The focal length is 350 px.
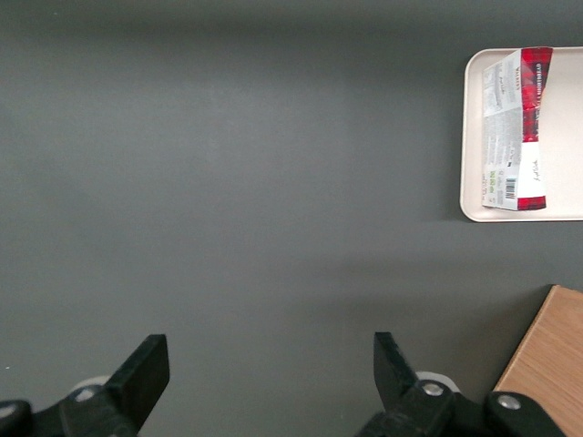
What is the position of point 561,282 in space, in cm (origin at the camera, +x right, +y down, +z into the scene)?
(44.8, 10.0, 58.8)

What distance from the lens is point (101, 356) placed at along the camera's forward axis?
2.022 ft

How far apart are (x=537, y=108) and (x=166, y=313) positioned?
63.3 centimetres

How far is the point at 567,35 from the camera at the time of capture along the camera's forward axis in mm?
539

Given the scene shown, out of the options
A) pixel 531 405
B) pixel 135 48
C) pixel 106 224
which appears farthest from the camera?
pixel 106 224

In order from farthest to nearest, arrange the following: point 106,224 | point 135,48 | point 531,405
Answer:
point 106,224, point 135,48, point 531,405

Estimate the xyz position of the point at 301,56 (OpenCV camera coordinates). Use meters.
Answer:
(0.012, -0.259, 0.548)

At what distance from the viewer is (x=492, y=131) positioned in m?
0.542

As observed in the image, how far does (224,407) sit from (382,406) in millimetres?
279

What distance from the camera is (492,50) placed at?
537mm

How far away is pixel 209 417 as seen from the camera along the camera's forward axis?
24.75 inches

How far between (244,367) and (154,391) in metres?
0.517

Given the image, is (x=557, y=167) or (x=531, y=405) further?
(x=557, y=167)

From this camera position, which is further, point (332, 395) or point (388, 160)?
point (332, 395)

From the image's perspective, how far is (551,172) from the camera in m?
0.565

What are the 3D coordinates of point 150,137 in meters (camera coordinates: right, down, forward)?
(-0.231, -0.137, 0.567)

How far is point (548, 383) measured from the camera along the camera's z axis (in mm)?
518

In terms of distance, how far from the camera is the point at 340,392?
2.030 ft

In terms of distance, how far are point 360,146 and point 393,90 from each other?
0.100m

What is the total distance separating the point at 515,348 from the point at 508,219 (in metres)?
0.225

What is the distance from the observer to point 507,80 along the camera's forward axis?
1.590ft

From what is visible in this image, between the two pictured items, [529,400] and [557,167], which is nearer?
[529,400]

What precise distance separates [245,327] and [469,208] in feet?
1.385
